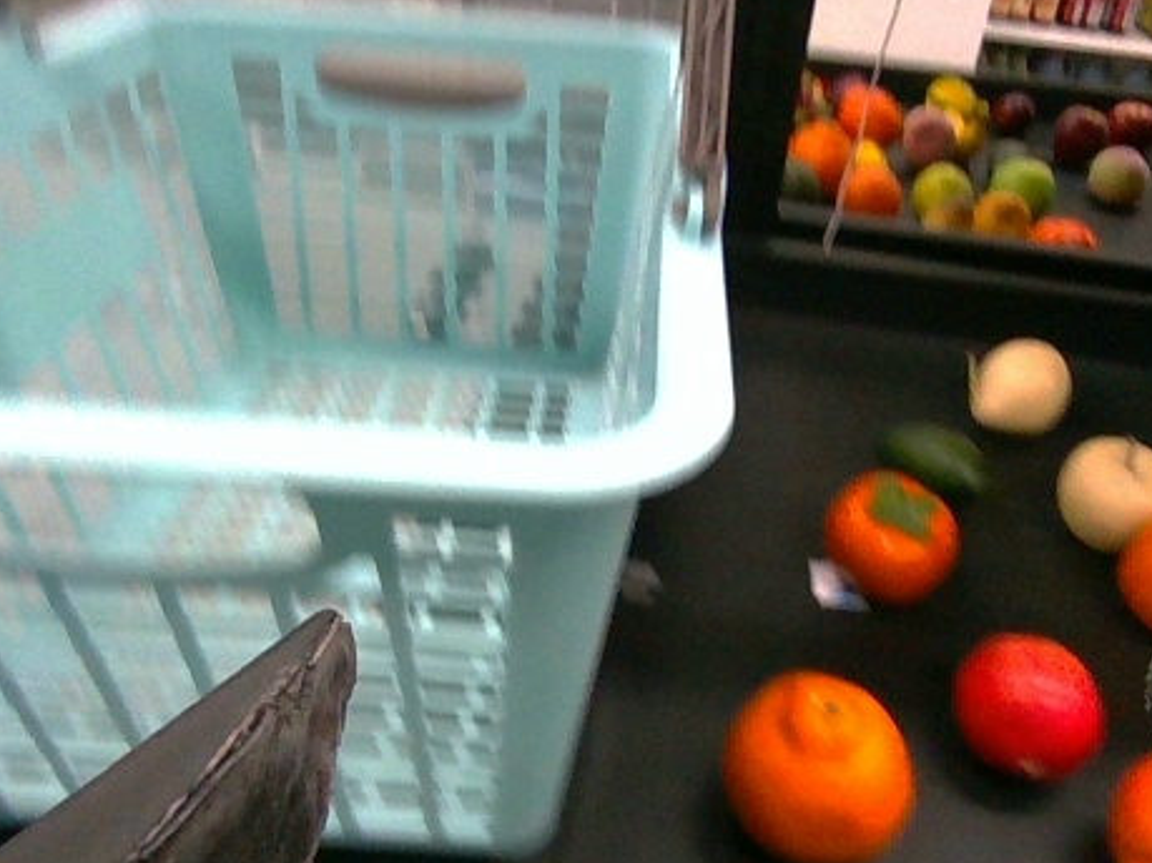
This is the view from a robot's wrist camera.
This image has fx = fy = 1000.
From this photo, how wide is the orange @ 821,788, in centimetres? 9.6 centimetres
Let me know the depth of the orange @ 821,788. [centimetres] 47.1 centimetres
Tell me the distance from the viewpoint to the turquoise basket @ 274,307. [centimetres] 56.1 centimetres
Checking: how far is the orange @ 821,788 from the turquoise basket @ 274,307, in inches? 15.3 inches
